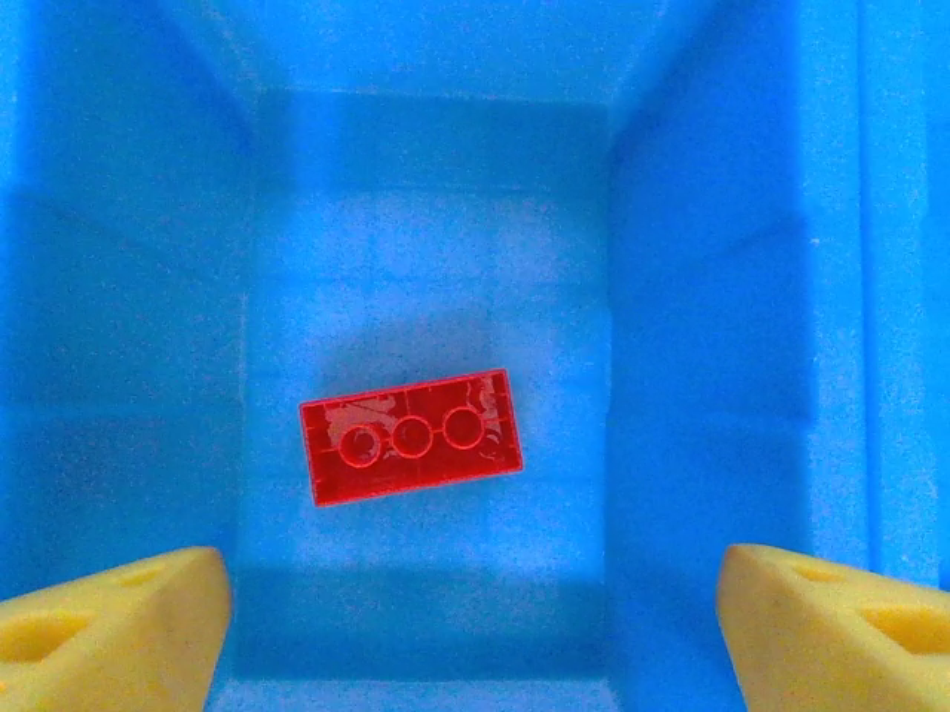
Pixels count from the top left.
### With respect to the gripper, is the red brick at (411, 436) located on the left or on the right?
left

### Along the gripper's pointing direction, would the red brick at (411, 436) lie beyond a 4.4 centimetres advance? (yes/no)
yes

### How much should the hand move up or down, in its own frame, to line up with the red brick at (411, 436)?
2.6 centimetres down

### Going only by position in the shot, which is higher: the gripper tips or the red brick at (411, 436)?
the red brick at (411, 436)

